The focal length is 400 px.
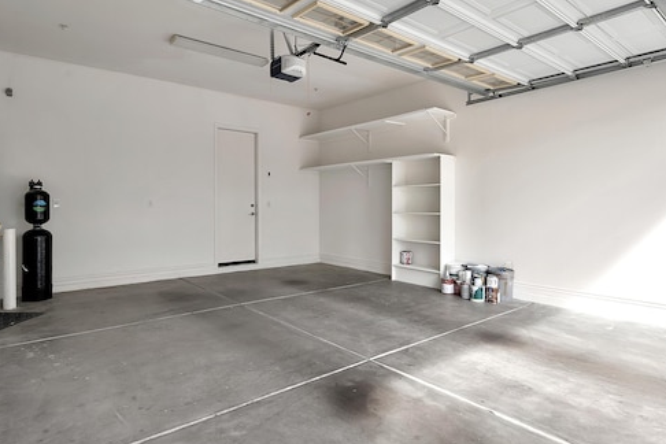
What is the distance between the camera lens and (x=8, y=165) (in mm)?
5318

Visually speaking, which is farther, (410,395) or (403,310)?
(403,310)

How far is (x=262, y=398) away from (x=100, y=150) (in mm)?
4970

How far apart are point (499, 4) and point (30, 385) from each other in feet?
14.8

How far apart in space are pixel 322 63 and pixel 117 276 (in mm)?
4435

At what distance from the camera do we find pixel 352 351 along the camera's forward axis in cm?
353

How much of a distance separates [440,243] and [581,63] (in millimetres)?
2870

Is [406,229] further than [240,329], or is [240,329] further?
[406,229]

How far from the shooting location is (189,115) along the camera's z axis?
673 centimetres

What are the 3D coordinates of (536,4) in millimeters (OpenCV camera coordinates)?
(1629, -1740, 3048)

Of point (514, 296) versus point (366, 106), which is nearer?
point (514, 296)

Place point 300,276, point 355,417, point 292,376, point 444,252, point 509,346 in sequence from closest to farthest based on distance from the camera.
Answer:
1. point 355,417
2. point 292,376
3. point 509,346
4. point 444,252
5. point 300,276

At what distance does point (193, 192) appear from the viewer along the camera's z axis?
272 inches

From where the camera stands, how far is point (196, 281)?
21.1 feet

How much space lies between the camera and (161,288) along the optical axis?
235 inches

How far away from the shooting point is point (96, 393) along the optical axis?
2770 millimetres

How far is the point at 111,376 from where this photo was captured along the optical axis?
3042mm

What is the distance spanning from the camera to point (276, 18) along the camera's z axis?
130 inches

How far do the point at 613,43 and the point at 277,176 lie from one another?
5.77 meters

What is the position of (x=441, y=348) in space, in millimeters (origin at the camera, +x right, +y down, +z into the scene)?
(965, 1111, 3597)

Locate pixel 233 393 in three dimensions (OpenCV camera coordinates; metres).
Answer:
(-0.67, 1.15, 2.78)

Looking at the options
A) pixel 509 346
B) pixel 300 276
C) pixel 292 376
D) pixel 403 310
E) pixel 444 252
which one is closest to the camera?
pixel 292 376

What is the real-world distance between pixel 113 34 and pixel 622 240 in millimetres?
6313
